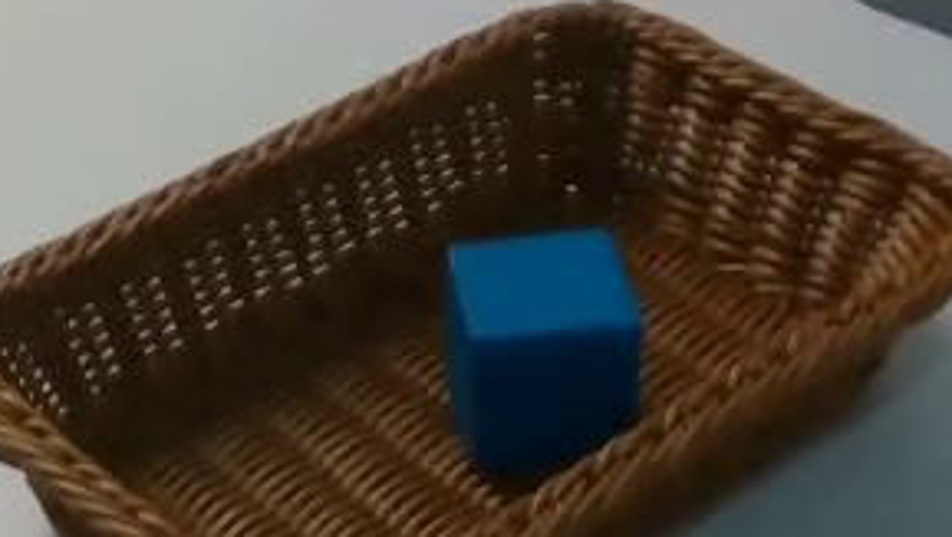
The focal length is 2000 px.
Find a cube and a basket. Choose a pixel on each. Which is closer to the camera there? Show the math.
Cube: pixel (541, 347), depth ≈ 57.6 cm
Basket: pixel (182, 377), depth ≈ 64.0 cm
Comparison: 57.6 < 64.0
Closer to the camera: cube
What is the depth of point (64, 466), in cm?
53.7
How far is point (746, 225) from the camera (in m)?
0.667
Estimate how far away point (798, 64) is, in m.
0.776
